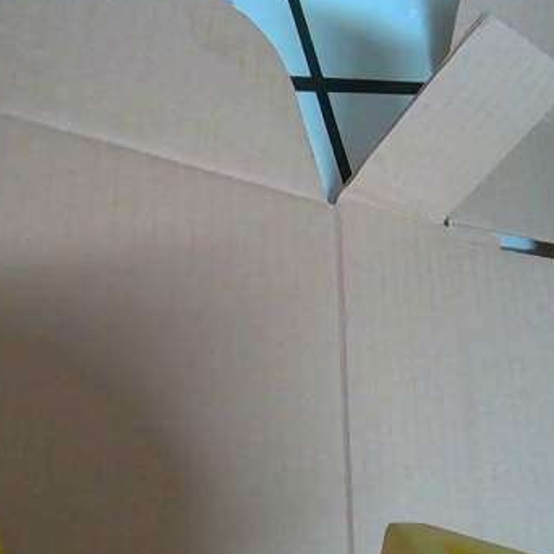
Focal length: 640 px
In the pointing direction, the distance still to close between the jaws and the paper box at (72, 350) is 30 mm.
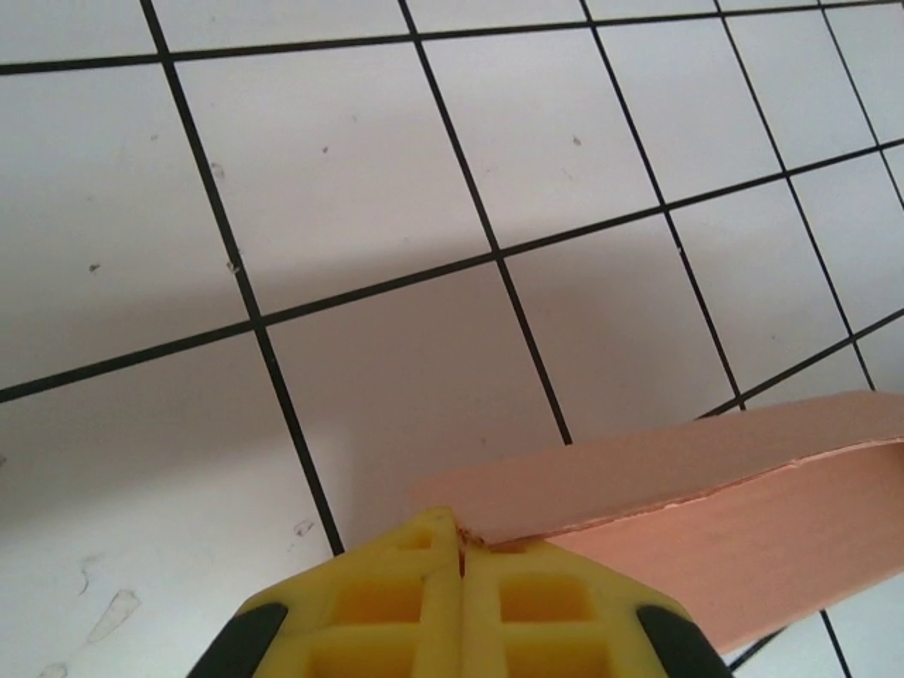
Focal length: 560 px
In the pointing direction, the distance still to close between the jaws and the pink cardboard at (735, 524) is 29 mm.
